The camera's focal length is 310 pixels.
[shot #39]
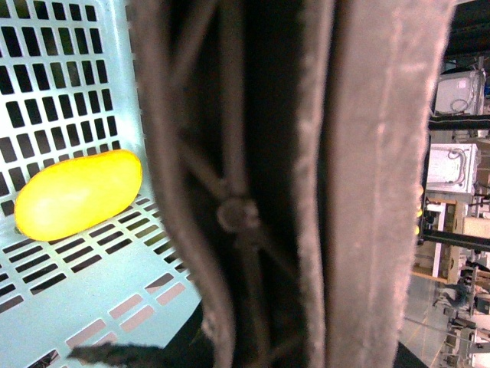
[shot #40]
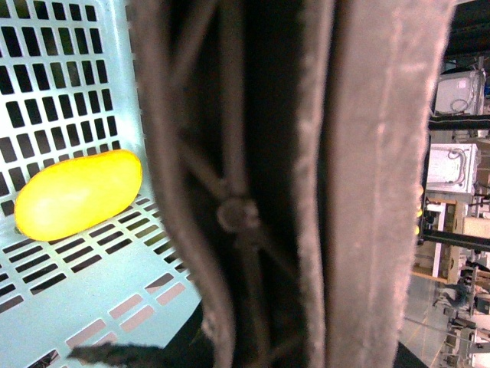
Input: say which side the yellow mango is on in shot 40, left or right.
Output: Left
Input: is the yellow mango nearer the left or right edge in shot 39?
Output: Left
